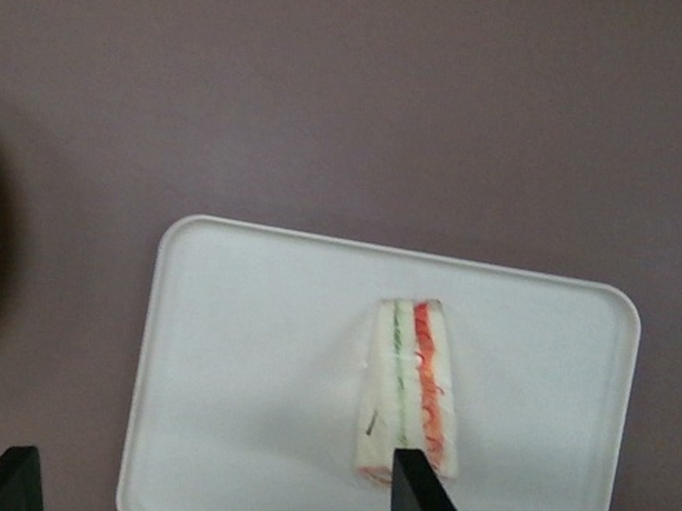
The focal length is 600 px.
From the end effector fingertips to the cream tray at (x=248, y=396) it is 0.323 m.
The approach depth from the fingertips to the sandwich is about 0.276 m.
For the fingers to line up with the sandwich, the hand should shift 0.120 m to the right.
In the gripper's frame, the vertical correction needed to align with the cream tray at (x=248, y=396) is 0.105 m down.
